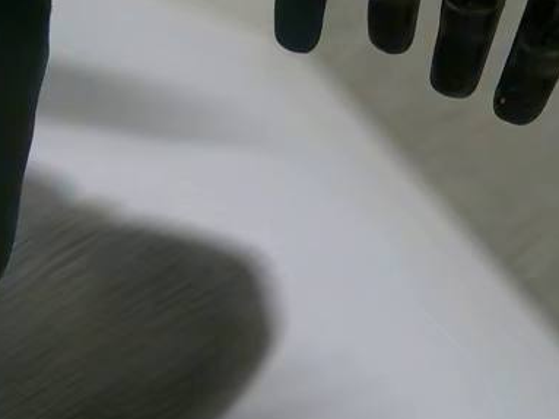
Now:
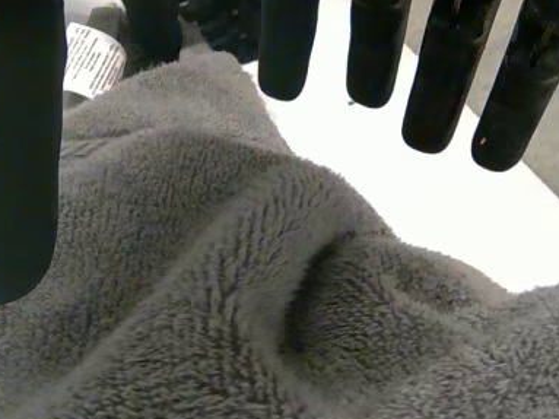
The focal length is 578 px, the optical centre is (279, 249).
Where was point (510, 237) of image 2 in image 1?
[445, 287]
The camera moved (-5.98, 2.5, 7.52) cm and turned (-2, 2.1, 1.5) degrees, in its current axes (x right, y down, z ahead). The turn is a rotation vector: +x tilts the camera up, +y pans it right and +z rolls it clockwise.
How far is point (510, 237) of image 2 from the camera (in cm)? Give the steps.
In image 1: (445, 287)
Lens distortion: small
Without the rotation = (445, 287) rotated by (2, -2.1, -1.5) degrees = (423, 262)
Disparity in x = 423 - 510 = -87 px
Pixels from centre = 423 - 279 = 144 px
Depth = (focal length * move right - pixels from centre * move ahead) / disparity = (578 * (-5.98) - 144 * 7.52) / (-87) = (-3456.44 - 1082.88) / (-87) = -4539.32 / (-87) = 52.2 cm
